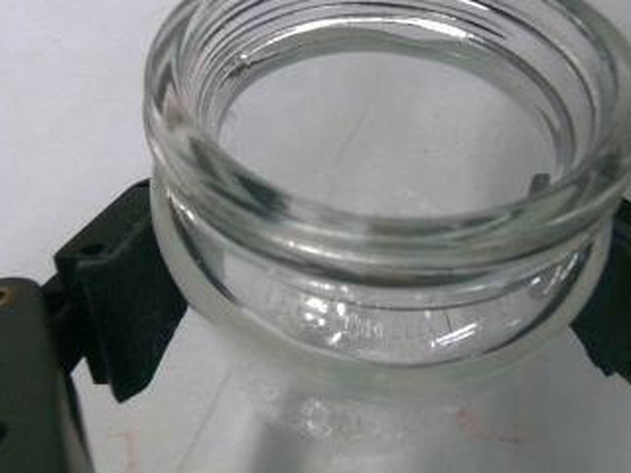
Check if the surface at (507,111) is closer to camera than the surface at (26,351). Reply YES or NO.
NO.
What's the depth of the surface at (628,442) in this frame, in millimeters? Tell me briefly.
That's 163 millimeters.
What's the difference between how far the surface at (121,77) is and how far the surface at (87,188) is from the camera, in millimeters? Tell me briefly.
Estimated 45 millimeters.
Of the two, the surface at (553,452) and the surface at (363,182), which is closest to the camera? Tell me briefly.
The surface at (553,452) is closer.
